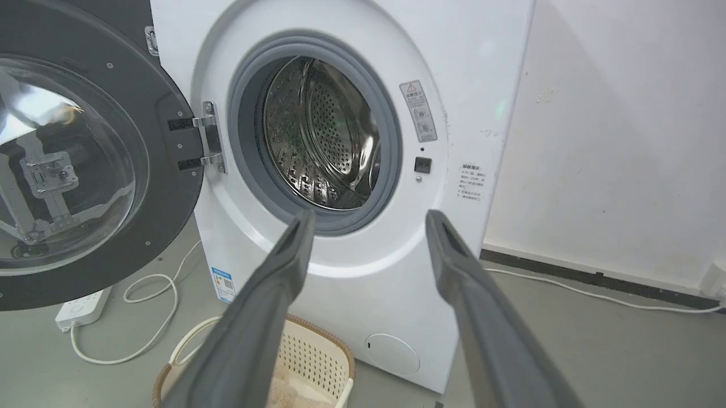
At what distance from the camera does the surface at (537,170) appear? Roughly is fine. Around 799 millimeters.
At what distance from the camera does the surface at (250,205) appear? Roughly is fine. Around 574 millimeters.
At what distance from the camera does the surface at (358,287) appear? Roughly is fine. Around 509 millimeters.
